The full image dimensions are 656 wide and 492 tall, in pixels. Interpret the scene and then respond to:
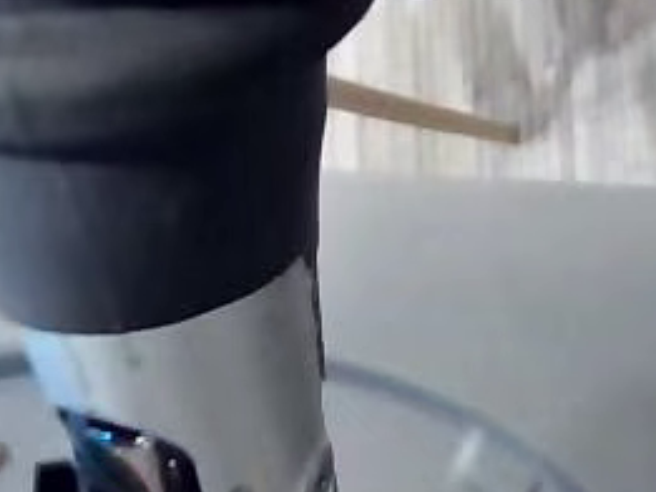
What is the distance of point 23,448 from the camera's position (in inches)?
8.83

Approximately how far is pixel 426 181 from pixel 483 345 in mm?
63

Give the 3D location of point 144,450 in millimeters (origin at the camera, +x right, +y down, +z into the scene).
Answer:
(-16, 18, 74)

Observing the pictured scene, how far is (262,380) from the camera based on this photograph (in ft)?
0.241

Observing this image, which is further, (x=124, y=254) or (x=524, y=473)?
(x=524, y=473)

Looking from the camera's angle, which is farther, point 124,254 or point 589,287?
point 589,287

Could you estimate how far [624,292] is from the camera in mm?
302

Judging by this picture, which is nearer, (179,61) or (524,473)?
(179,61)

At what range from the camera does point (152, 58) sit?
52 mm

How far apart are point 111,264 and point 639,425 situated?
281mm

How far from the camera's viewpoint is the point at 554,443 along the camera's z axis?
0.281m

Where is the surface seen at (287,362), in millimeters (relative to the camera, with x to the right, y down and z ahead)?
(-3, 11, 76)

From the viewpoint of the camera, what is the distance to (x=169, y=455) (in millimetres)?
74

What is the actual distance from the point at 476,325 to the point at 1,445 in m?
0.150

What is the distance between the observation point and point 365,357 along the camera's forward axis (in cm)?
26.2

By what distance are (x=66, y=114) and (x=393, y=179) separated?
0.226 m

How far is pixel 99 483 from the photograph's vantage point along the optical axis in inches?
3.08

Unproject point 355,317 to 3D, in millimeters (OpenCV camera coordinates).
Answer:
(10, 24, 262)

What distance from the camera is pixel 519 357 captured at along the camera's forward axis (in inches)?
11.08

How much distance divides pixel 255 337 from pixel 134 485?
0.73 inches
